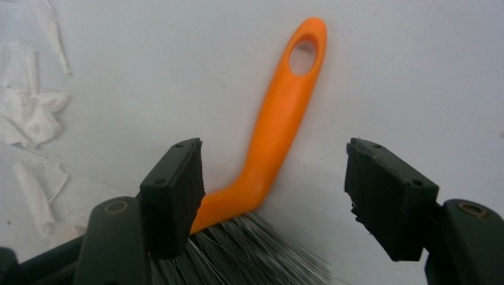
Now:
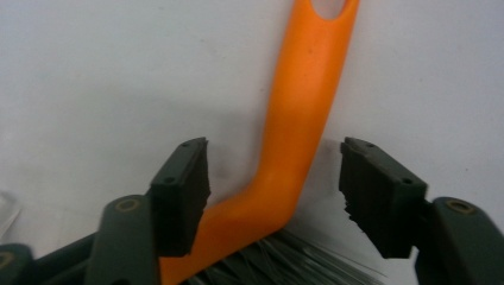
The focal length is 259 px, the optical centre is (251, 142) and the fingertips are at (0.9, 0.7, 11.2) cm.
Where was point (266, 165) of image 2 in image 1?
[249, 167]
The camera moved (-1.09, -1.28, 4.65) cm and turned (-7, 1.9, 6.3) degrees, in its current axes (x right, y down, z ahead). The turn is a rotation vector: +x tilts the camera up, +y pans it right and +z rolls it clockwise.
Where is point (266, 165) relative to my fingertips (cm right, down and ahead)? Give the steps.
Match in image 1: (249, 167)
Lens distortion: small
With the camera's turn undone = (249, 167) rotated by (7, -1.9, -6.3) degrees = (241, 136)
Parallax in y = 136 - 165 = -29 px
Pixels from centre = 136 - 142 = -6 px
Depth = (focal length * move down - pixels from centre * move ahead) / parallax = (259 * (-1.28) - (-6) * 4.65) / (-29) = (-331.52 - (-27.9)) / (-29) = -303.62 / (-29) = 10.5 cm
Right of the camera = (x - centre x) * depth / focal length = (266 - 251) * 10.5 / 259 = 0.6 cm
Down from the camera = (y - centre y) * depth / focal length = (165 - 142) * 10.5 / 259 = 0.9 cm
From the fingertips = (right, down, depth) - fingertips = (0.6, 0.9, 10.5) - (0.9, 0.7, 11.2) = (-0.3, 0.2, -0.7) cm
Between the fingers? yes
